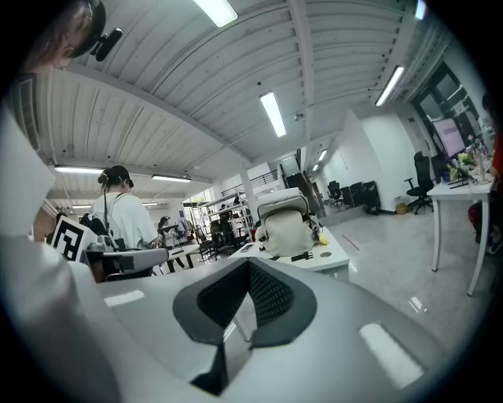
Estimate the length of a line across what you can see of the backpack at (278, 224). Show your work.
Actual size ≈ 36.2 cm
Opposite edges: (256, 232), (310, 215)
Apparent size = √((310 − 256)² + (232 − 215)²) = 57 px
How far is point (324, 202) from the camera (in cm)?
486.7
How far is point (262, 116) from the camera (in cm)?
216.4
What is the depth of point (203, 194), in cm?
472.5
